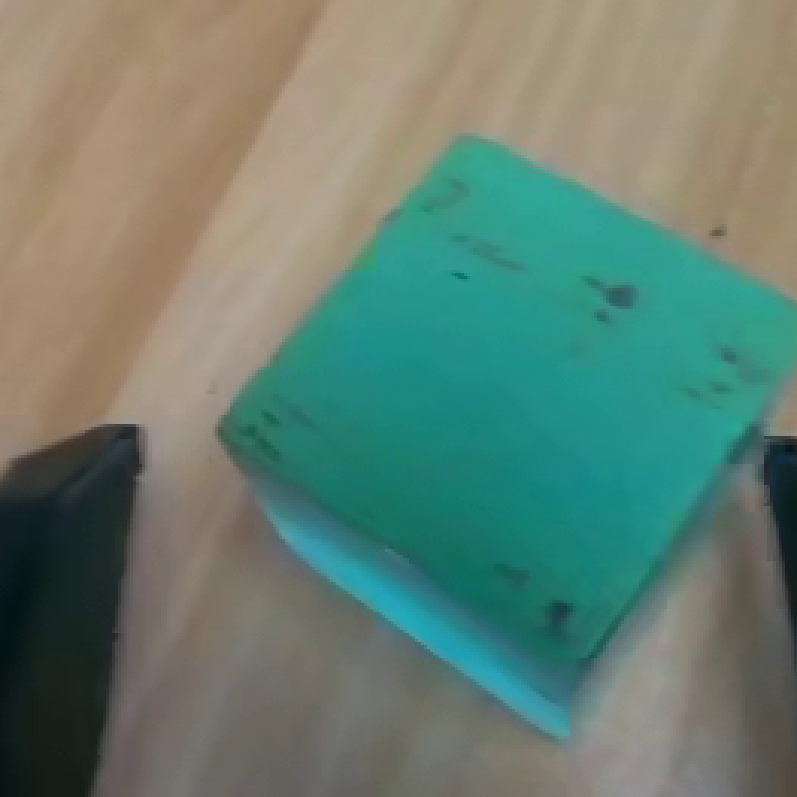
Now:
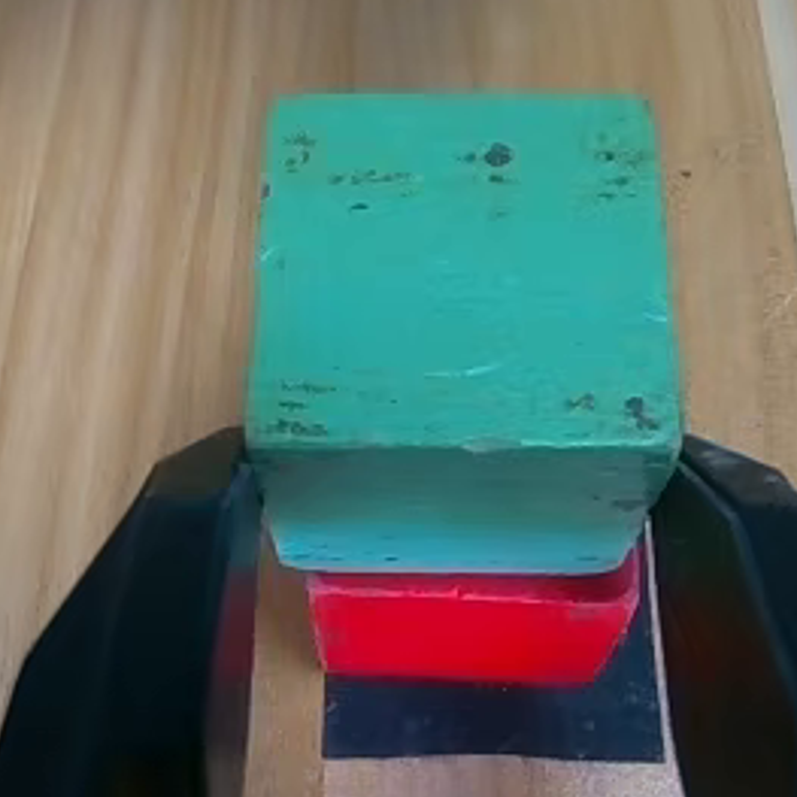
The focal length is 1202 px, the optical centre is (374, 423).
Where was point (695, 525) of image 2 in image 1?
on the gripper
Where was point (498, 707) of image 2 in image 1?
out of view
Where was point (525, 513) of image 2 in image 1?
moved
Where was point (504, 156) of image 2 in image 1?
moved
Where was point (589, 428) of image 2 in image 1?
moved
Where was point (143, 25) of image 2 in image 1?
out of view
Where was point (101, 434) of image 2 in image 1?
out of view
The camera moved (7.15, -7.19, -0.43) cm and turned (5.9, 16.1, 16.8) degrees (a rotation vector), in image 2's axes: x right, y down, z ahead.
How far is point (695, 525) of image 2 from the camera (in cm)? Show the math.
In image 1: it moves with the camera, so can't triangulate
Estimated depth ~ 10.5 cm
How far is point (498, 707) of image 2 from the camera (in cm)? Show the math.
In image 1: out of view, so can't triangulate
Estimated depth ~ 17.3 cm
